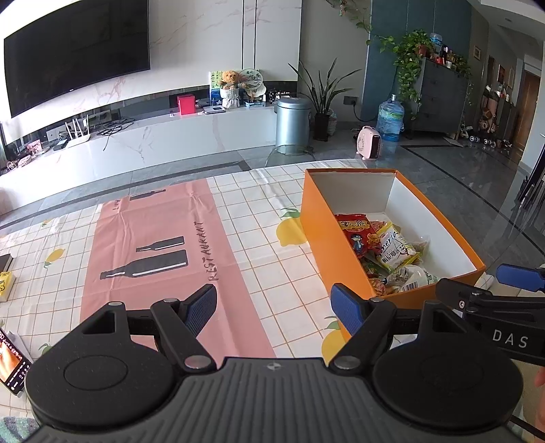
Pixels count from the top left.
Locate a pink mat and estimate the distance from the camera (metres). (159, 252), 0.45 metres
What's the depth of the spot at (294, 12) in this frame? 1.52 metres
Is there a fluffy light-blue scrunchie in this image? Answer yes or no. no
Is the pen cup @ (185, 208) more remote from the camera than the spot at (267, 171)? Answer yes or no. I don't see the pen cup anywhere in the frame.
